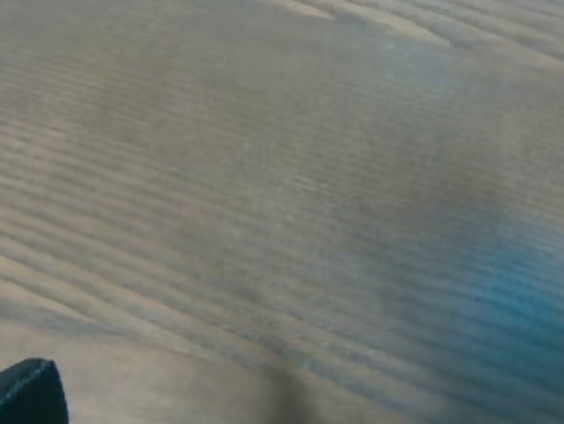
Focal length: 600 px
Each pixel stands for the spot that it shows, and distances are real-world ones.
- direct distance pixel (259, 24)–pixel (198, 13): 3.2 cm.
- direct distance pixel (169, 6)–pixel (172, 399): 19.9 cm.
- direct distance pixel (285, 247)–pixel (326, 93): 8.2 cm.
- lens-to-pixel (326, 93) distance: 27.4 cm.
- camera depth of pixel (259, 24): 30.0 cm.
- camera-to-pixel (285, 247) distance: 23.1 cm.
